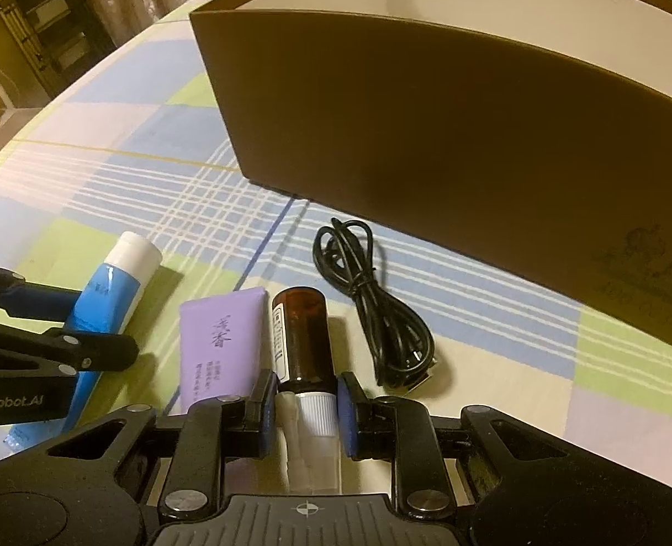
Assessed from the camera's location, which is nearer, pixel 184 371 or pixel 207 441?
pixel 207 441

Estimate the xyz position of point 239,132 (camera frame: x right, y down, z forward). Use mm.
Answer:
(-55, -82, 227)

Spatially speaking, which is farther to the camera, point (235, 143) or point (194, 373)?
point (235, 143)

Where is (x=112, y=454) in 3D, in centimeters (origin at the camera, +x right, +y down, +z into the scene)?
(-4.1, 3.4, 6.3)

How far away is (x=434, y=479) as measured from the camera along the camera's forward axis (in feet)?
0.211

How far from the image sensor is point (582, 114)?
117 mm

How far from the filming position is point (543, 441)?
72mm

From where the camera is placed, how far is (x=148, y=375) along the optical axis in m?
0.188

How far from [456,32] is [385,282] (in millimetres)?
124

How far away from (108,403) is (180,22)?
54.6cm

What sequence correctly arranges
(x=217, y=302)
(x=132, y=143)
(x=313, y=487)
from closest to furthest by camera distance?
(x=313, y=487) → (x=217, y=302) → (x=132, y=143)

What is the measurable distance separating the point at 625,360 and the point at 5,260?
0.414 metres

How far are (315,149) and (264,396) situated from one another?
0.451 feet

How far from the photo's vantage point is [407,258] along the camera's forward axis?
8.44 inches

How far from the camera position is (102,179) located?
28.8 cm

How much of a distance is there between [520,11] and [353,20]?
25.3cm

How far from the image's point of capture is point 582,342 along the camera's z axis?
0.176m

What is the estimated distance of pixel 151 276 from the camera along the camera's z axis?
0.211 meters

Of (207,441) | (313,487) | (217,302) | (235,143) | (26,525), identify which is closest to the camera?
(26,525)

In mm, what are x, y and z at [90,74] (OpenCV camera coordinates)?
(-319, -268, 433)

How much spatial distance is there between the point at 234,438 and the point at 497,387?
0.407 ft

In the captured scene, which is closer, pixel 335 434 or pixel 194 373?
pixel 335 434

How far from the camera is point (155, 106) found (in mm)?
346
